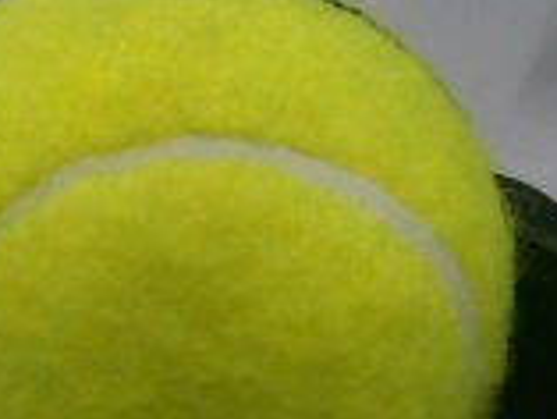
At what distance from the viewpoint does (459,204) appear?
0.078 m

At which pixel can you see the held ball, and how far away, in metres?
(179, 282), 0.065 metres

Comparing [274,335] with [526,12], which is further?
[526,12]

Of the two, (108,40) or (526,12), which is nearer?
(108,40)

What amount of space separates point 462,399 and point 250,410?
2.3cm

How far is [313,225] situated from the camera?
0.223ft

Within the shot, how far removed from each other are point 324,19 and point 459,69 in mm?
206

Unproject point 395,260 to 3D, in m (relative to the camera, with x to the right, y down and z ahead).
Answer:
(0.010, 0.005, 0.071)

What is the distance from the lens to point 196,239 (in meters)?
0.065

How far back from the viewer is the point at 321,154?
7.0 cm

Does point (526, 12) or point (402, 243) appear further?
point (526, 12)

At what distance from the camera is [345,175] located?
0.071 meters

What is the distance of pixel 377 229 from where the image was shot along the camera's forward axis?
2.79 inches

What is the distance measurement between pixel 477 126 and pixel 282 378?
0.674 feet

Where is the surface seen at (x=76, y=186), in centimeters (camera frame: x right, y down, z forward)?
(-1.7, -0.2, 6.5)

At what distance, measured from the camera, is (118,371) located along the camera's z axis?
0.218ft

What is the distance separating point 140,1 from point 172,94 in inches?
0.42

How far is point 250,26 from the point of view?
0.072m
